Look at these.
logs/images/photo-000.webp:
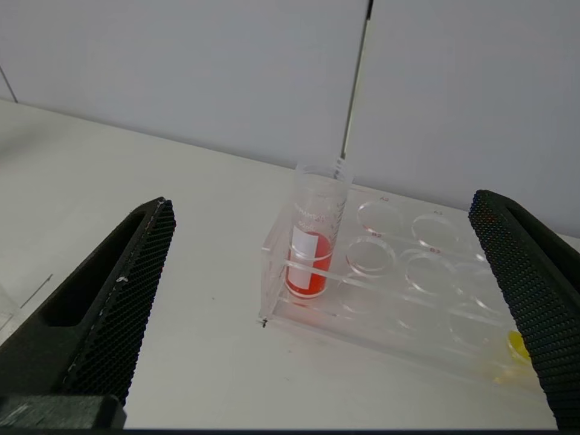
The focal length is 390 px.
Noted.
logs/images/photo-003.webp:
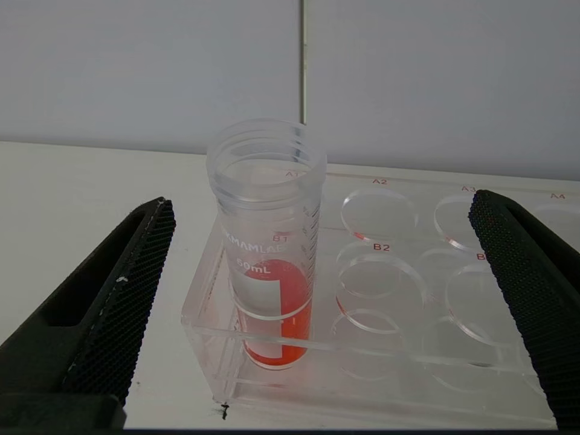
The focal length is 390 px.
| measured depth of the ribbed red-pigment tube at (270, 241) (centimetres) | 10.4 |
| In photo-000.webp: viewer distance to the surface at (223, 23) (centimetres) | 33.6 |
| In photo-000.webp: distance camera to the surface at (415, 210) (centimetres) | 34.6 |
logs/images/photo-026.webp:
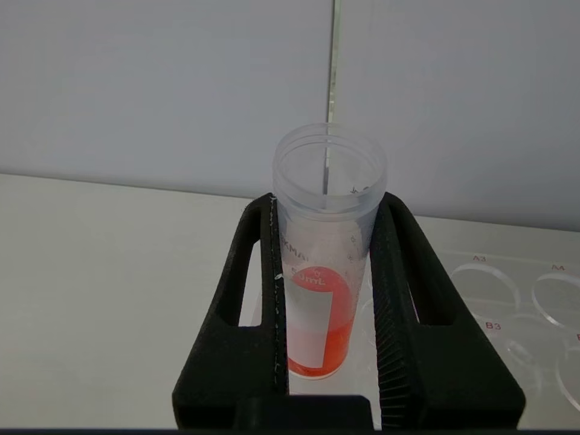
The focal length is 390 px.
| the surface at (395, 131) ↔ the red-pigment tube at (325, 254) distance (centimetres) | 17.3 |
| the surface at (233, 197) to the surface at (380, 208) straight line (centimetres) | 22.4 |
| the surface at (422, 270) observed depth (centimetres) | 10.2 |
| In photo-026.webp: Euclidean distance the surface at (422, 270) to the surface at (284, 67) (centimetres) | 18.4 |
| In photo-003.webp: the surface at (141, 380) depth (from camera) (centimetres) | 18.2 |
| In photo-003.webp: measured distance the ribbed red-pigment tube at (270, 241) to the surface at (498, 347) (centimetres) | 13.6 |
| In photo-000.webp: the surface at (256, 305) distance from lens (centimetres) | 28.9 |
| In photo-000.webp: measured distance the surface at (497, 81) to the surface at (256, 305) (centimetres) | 25.0 |
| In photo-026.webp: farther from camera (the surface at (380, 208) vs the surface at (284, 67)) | surface at (284, 67) |
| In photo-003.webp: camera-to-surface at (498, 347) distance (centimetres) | 17.8 |
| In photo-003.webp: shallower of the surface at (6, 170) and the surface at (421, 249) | surface at (421, 249) |
